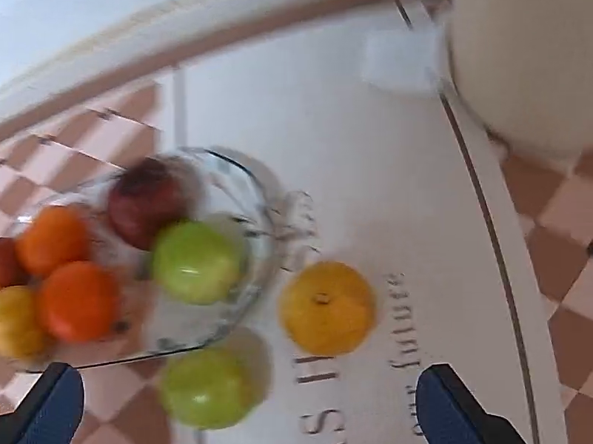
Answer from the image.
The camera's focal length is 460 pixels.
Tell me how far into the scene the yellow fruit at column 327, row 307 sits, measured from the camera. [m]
It's about 0.248m away.
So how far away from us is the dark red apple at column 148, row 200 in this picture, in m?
0.310m from the camera.
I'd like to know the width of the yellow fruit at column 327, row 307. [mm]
My estimate is 57mm.
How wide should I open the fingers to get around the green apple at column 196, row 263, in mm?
I'd put it at 60mm.
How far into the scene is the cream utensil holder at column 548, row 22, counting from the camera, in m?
Looks like 0.187m.
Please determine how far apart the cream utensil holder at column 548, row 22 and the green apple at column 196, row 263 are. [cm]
About 25.7cm.
